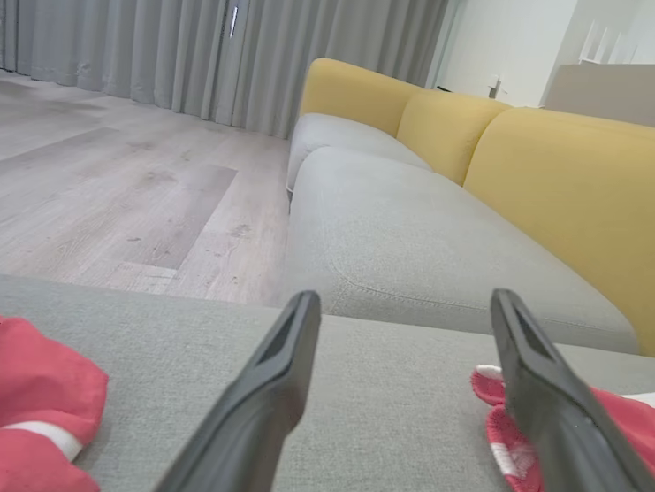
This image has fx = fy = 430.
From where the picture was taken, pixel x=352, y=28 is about 3.3m away.
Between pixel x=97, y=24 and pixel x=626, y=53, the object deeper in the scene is pixel x=97, y=24.
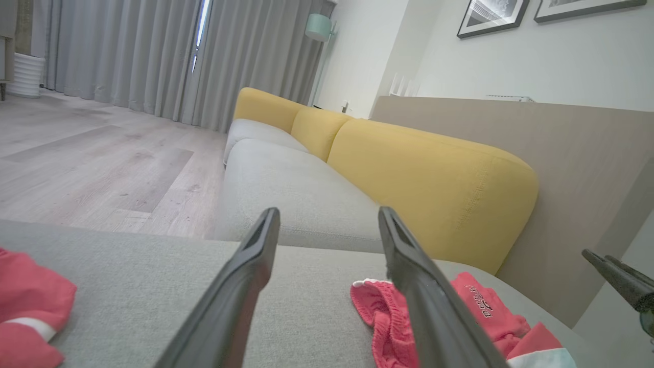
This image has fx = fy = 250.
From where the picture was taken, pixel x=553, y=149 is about 0.8m away.
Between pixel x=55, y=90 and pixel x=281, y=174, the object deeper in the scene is pixel x=55, y=90.
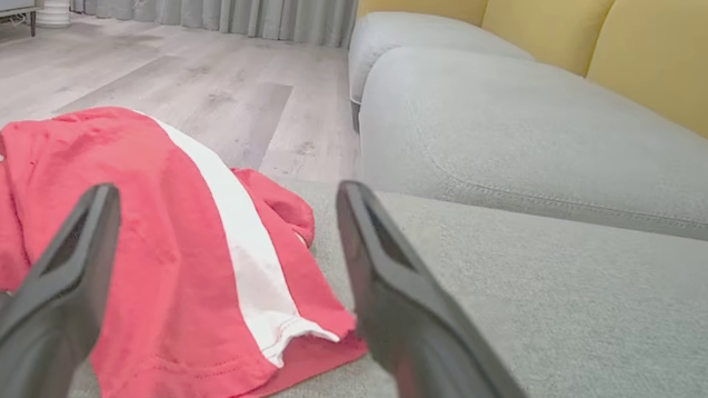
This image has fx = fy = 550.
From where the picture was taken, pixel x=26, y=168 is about 0.3m away.
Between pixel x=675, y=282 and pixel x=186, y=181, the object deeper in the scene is pixel x=675, y=282.
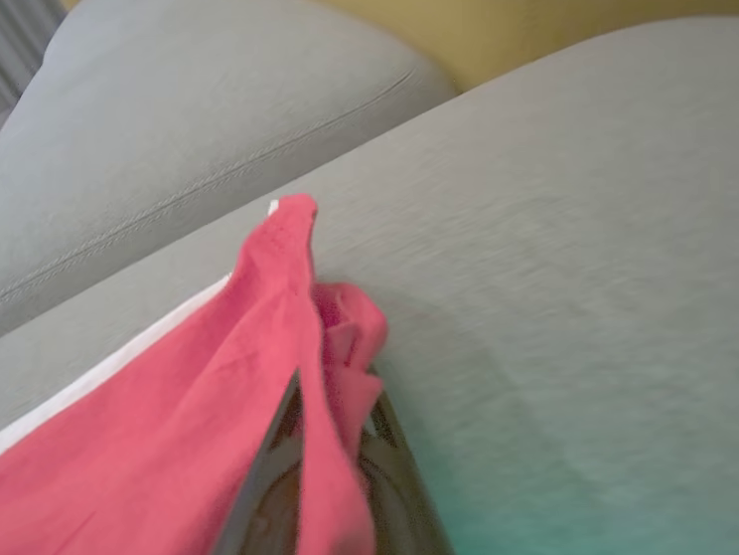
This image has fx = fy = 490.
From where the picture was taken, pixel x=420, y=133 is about 0.3m away.
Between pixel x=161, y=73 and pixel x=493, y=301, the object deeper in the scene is pixel x=161, y=73.
